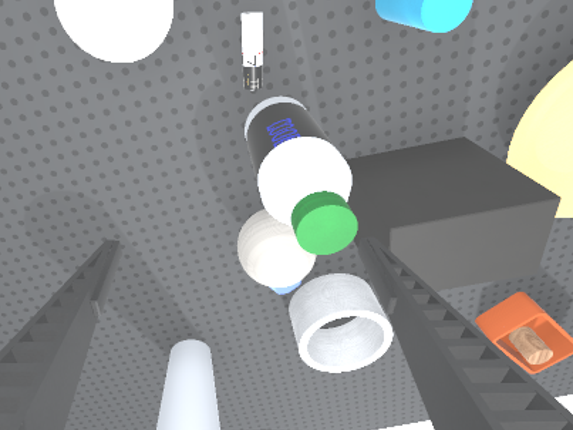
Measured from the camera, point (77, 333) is 0.10 metres away.
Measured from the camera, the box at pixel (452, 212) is 0.25 metres away.
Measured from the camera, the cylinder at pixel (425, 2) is 0.21 metres away.
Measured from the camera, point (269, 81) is 0.27 metres away.
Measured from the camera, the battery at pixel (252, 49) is 0.24 metres away.
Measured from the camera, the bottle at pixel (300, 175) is 0.20 metres away.
